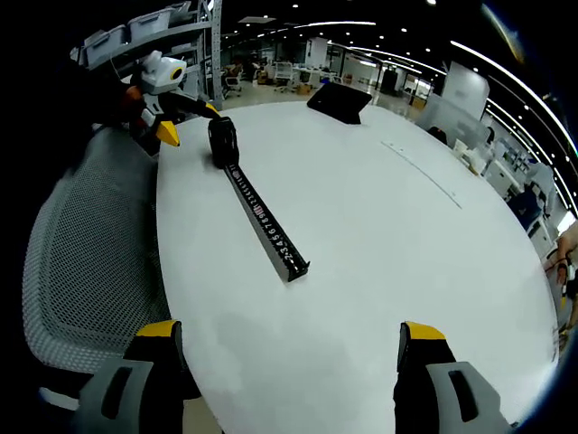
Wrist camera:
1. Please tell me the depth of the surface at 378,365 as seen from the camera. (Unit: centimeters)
Around 14.4 cm.
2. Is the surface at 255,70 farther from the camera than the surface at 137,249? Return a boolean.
True
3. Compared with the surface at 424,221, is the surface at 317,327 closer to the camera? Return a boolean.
True
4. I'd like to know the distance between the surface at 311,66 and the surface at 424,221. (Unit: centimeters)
Just about 524.3 cm.
